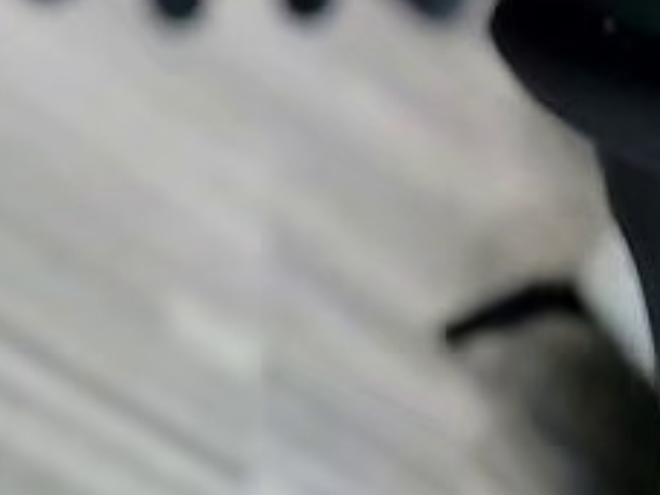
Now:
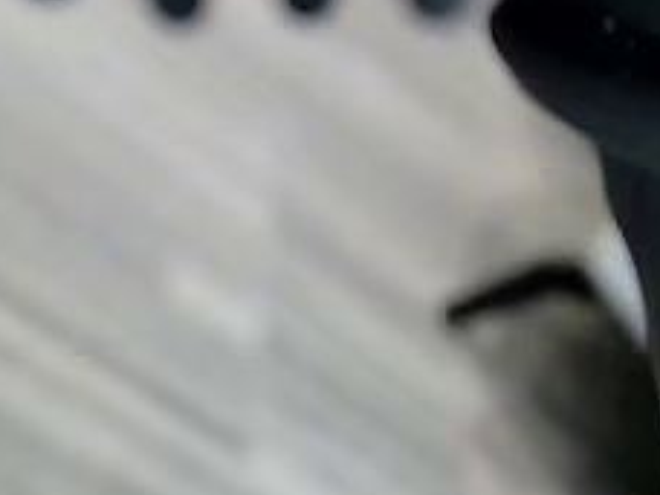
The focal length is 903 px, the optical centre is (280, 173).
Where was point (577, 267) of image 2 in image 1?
[571, 287]
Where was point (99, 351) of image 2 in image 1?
[102, 388]
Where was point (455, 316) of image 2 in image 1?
[452, 337]
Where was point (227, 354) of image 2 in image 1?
[227, 384]
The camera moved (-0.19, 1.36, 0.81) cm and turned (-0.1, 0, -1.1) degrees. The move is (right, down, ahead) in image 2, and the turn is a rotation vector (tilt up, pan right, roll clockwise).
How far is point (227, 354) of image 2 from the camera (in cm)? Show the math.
Same point in image 1: (227, 384)
Lens distortion: small
Without the rotation = (227, 384) rotated by (0.1, 0, 1.1) degrees = (223, 381)
Disparity in y = 381 − 354 = 27 px
Pixels from centre = 381 − 173 = 208 px
Depth = (focal length × move down − pixels from centre × move ahead) / disparity = (903 × 1.36 − 208 × 0.81) / 27 = (1228.08 − 168.48) / 27 = 1059.6 / 27 = 39.2 cm
